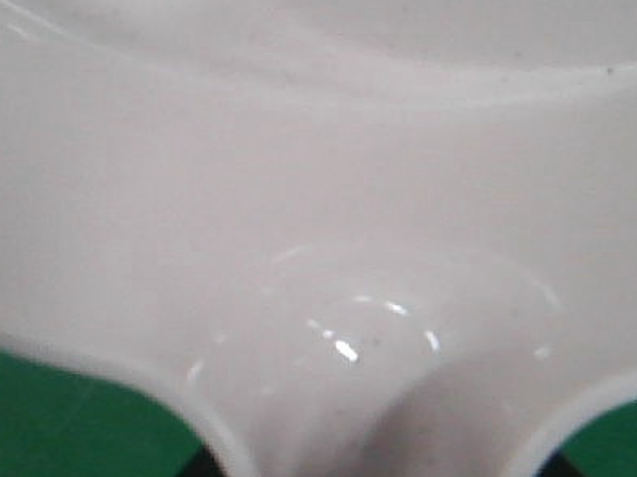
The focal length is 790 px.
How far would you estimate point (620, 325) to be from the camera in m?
0.112

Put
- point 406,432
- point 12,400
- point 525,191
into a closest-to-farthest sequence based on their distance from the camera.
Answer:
1. point 406,432
2. point 525,191
3. point 12,400

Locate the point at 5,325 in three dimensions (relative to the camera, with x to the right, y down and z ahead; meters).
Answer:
(-0.052, 0.015, 0.137)

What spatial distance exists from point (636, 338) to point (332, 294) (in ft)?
0.149

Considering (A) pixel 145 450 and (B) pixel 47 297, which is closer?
(B) pixel 47 297

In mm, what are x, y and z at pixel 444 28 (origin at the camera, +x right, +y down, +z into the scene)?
(20, -34, 125)

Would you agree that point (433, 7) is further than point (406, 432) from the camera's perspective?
Yes

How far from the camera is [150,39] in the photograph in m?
0.124

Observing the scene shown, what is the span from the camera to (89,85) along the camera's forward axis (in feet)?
0.398

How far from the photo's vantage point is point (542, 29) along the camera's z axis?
0.411 feet

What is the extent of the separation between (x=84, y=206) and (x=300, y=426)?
0.146ft

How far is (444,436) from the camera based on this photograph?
0.098 meters

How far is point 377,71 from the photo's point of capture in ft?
0.427

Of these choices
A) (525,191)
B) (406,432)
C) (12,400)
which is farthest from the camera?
(12,400)

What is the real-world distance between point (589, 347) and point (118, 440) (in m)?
0.144

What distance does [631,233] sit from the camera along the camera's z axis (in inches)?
4.43

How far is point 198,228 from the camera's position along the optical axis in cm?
11.7

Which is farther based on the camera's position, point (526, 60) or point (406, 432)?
point (526, 60)

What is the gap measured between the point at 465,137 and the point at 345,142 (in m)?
0.019

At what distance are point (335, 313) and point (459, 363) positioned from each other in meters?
0.019

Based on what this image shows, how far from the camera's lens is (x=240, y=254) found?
0.381 ft

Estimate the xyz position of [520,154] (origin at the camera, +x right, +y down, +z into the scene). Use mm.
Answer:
(32, -13, 123)
